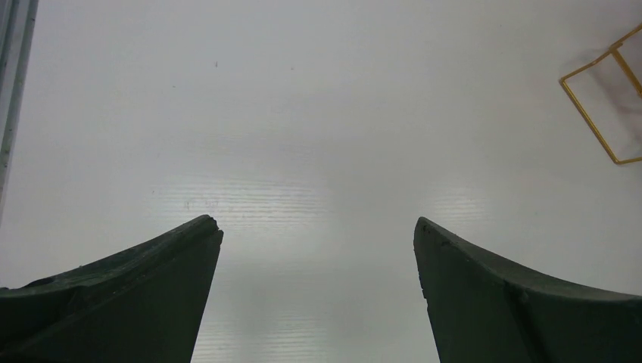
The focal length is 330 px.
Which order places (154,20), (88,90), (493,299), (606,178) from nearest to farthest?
(493,299)
(88,90)
(154,20)
(606,178)

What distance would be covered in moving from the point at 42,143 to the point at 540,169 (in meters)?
0.610

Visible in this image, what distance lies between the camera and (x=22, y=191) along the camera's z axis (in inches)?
13.08

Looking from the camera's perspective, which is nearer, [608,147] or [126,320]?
[126,320]

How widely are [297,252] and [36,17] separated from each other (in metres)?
0.394

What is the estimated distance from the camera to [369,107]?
1.383 feet

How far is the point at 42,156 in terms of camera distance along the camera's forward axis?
341 millimetres

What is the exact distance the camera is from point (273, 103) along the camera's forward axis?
0.398 metres

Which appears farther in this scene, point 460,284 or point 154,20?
point 154,20

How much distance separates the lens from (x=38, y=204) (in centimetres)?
33.3

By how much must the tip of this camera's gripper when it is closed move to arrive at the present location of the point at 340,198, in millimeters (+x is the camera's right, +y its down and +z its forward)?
(23, -1, 245)

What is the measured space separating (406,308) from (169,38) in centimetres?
42.8

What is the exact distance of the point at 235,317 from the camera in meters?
0.351

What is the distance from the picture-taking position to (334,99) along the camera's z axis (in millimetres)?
414

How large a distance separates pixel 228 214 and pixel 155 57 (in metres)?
0.203

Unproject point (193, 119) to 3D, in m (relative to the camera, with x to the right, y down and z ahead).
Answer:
(-0.152, -0.075, 0.377)

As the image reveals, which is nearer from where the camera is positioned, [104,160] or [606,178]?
[104,160]

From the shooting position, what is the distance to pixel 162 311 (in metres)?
0.099

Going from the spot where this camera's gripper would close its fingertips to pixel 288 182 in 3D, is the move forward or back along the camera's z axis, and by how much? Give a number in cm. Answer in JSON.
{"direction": "forward", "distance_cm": 23.6}

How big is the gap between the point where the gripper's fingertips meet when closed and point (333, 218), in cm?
24.1

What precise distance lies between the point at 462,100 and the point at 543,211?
0.188 metres

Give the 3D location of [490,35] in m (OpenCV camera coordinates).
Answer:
(0.244, -0.221, 0.479)

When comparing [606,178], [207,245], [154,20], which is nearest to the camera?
[207,245]

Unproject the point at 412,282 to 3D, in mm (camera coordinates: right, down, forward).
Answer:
(105, 117, 394)

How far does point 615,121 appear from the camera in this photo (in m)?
0.495

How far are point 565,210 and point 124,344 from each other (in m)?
0.535

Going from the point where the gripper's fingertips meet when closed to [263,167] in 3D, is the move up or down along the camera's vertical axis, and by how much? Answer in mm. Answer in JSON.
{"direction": "up", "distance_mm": 37}
